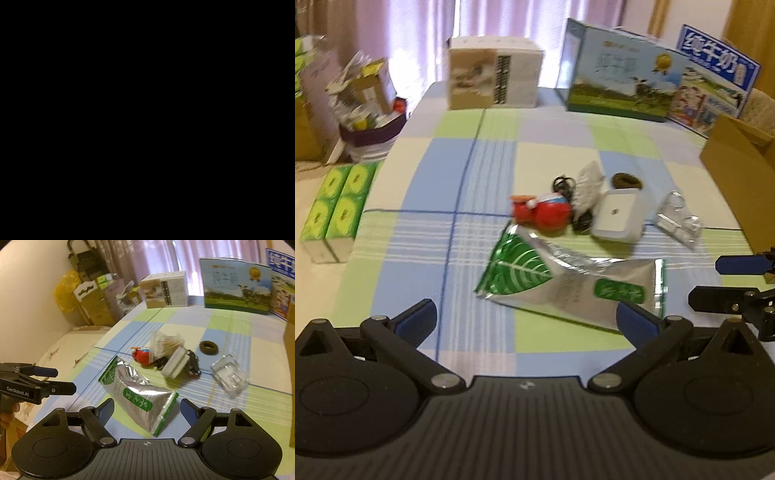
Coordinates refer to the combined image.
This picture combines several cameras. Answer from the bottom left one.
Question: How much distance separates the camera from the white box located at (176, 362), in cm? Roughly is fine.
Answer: The camera is 25 cm from the white box located at (176, 362).

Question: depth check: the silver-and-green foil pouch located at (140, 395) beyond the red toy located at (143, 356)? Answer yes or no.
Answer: no

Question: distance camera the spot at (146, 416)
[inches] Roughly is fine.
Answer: It's roughly 9 in from the lens.

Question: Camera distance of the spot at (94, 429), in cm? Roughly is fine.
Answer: Around 6 cm.

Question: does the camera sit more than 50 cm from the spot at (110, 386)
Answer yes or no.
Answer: no

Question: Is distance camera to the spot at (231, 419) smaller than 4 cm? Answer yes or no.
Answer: no

